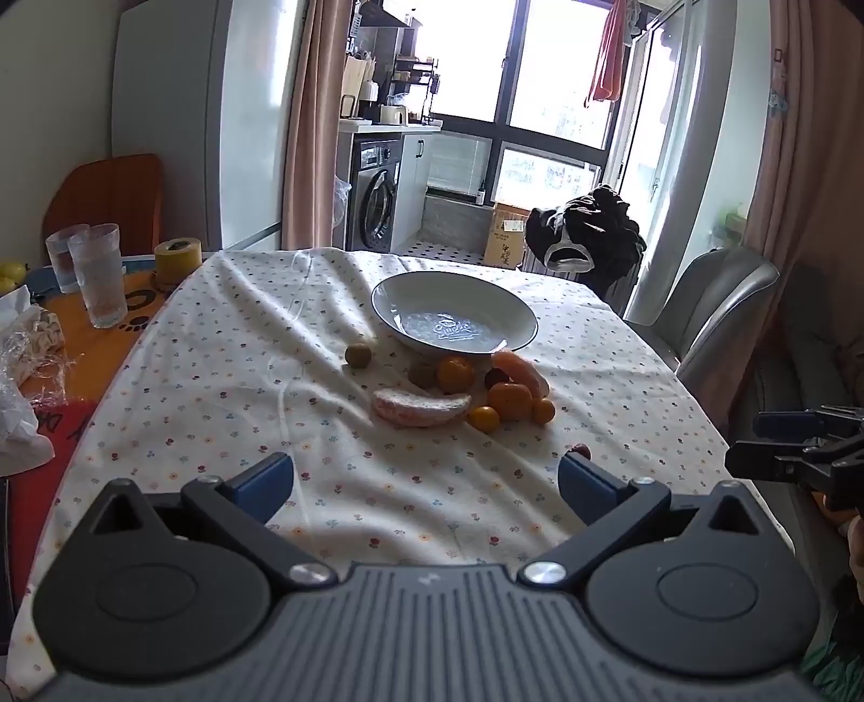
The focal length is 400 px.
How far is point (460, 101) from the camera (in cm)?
253.1
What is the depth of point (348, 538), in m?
0.26
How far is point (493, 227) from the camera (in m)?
2.56
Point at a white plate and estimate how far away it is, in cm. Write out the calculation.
Location: (436, 310)
Edges: (373, 308), (535, 318)
Span in the image = √((535 - 373)² + (318 - 308)²) = 162 px
Physical span ≈ 20.4 cm
Depth = focal length · physical span / span in the image = 400 · 20.4 / 162 = 50.4 cm
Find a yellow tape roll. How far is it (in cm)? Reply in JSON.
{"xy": [178, 257], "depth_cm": 50.8}
